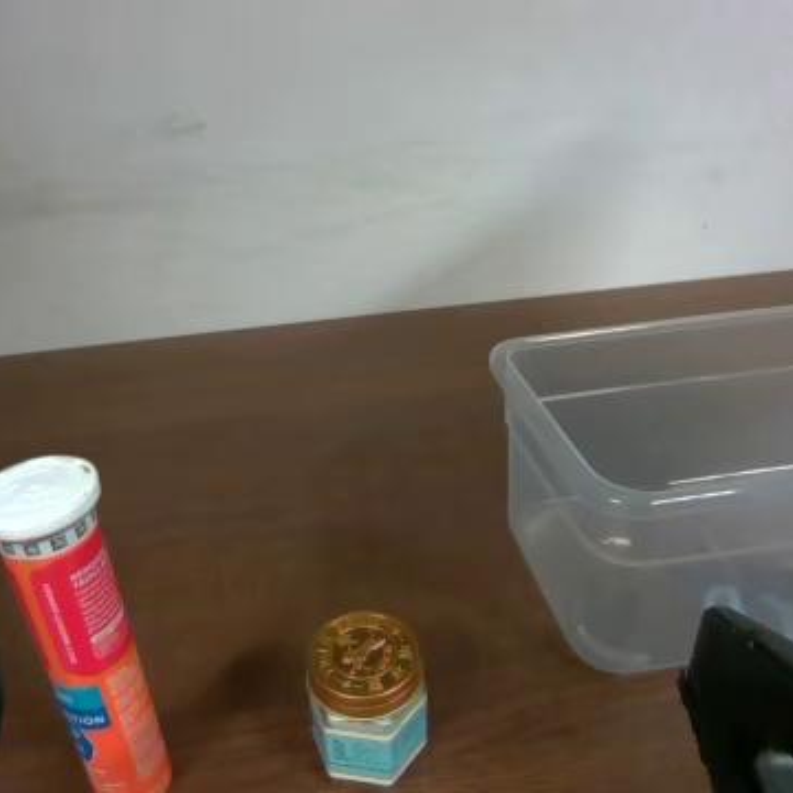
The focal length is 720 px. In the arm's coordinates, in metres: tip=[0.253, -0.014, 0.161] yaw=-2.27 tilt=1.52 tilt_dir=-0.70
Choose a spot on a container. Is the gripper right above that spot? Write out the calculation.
Container: pixel (791, 516)
Going straight down, the gripper lands: below the picture
Offset right in the picture ≈ 0.158 m
Offset up in the picture ≈ 0.140 m
Picture right, in the arm's axes = (cos(yaw), sin(yaw)) = (cos(-2.27), sin(-2.27)) = (-0.644, -0.765)
Picture up, in the arm's axes = (-sin(yaw), cos(yaw)) = (0.765, -0.644)
Move = offset right * picture right + offset up * picture up = 0.158 * (-0.644, -0.765) + 0.140 * (0.765, -0.644) = (0.005, -0.211) m
New position = tip + move = (0.253, -0.014) + (0.005, -0.211) = (0.258, -0.225) m
Distance to move = sqrt(0.005^2 + (-0.211)^2) = 0.211 m
Lined up (within 0.02 m)? 0.211 >= 0.02, so no
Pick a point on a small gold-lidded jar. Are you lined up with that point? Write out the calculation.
Small gold-lidded jar: pixel (364, 650)
Going straight down, the gripper lands: below the picture
Offset right in the picture ≈ 0.000 m
Offset up in the picture ≈ 0.107 m
Picture right, in the arm's axes = (cos(yaw), sin(yaw)) = (cos(-2.27), sin(-2.27)) = (-0.644, -0.765)
Picture up, in the arm's axes = (-sin(yaw), cos(yaw)) = (0.765, -0.644)
Move = offset right * picture right + offset up * picture up = 0.000 * (-0.644, -0.765) + 0.107 * (0.765, -0.644) = (0.082, -0.069) m
New position = tip + move = (0.253, -0.014) + (0.082, -0.069) = (0.335, -0.083) m
Distance to move = sqrt(0.082^2 + (-0.069)^2) = 0.107 m
Lined up (within 0.02 m)? 0.107 >= 0.02, so no
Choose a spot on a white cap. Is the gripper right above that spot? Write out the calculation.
White cap: pixel (36, 496)
Going straight down, the gripper lands: below the picture
Offset right in the picture ≈ -0.087 m
Offset up in the picture ≈ 0.093 m
Picture right, in the arm's axes = (cos(yaw), sin(yaw)) = (cos(-2.27), sin(-2.27)) = (-0.644, -0.765)
Picture up, in the arm's axes = (-sin(yaw), cos(yaw)) = (0.765, -0.644)
Move = offset right * picture right + offset up * picture up = -0.087 * (-0.644, -0.765) + 0.093 * (0.765, -0.644) = (0.127, 0.007) m
New position = tip + move = (0.253, -0.014) + (0.127, 0.007) = (0.380, -0.007) m
Distance to move = sqrt(0.127^2 + 0.007^2) = 0.127 m
Lined up (within 0.02 m)? 0.127 >= 0.02, so no
